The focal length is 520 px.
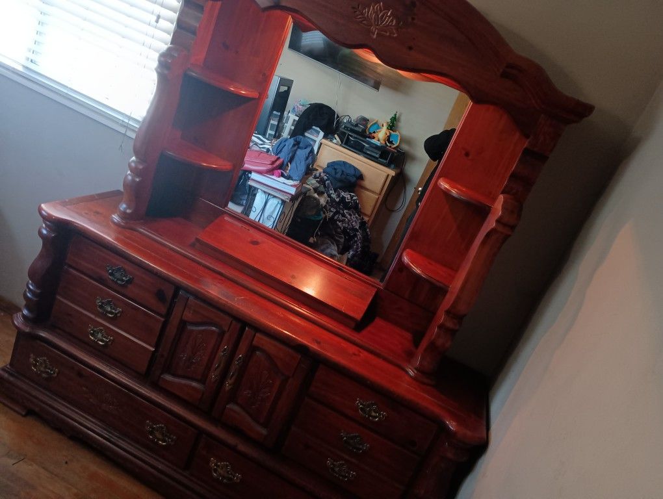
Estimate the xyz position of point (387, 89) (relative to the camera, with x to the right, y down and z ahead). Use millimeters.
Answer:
(183, -529, 1703)

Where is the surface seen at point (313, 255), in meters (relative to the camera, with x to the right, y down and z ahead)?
(-0.06, 0.02, 1.84)

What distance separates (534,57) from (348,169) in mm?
680

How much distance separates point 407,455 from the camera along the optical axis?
155cm

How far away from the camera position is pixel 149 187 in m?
1.74

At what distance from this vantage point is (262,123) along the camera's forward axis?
5.99 ft

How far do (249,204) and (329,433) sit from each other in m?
0.84

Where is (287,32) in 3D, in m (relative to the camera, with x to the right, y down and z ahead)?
(-0.15, -0.73, 1.73)

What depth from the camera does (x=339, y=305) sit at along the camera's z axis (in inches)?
66.3

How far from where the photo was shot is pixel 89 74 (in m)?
2.05

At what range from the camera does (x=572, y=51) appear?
5.17ft

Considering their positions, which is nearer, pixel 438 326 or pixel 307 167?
pixel 438 326

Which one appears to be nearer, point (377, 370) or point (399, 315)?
point (377, 370)

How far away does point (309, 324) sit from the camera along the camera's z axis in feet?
5.31

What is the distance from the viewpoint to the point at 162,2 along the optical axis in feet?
6.27

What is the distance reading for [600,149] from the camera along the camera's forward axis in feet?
5.30

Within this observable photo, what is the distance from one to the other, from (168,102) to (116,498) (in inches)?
51.1

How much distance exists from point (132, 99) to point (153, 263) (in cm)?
81

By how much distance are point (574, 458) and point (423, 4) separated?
48.7 inches

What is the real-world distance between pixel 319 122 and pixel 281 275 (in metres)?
0.54
